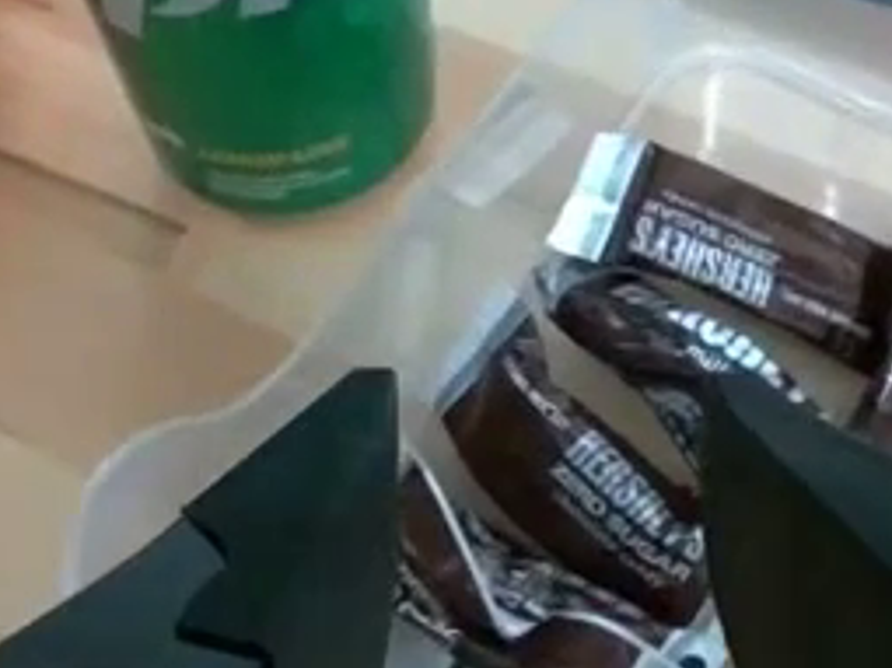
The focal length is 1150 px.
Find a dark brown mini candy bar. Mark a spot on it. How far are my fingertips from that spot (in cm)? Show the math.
Where the fingertips would meet: pixel (580, 438), depth ≈ 10.9 cm
Dark brown mini candy bar: pixel (662, 215), depth ≈ 22.7 cm
Forward = object depth − fingertip depth = 22.7 − 10.9 = 11.8 cm
Right of the fingertips ≈ 2.8 cm
Down from the fingertips ≈ -2.4 cm
Total distance = √(forward² + right² + down²) = √(11.8² + 2.8² + (-2.4)²) = 12.4 cm
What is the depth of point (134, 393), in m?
0.232
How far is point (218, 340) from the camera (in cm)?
23.7
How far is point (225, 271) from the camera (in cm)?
24.5
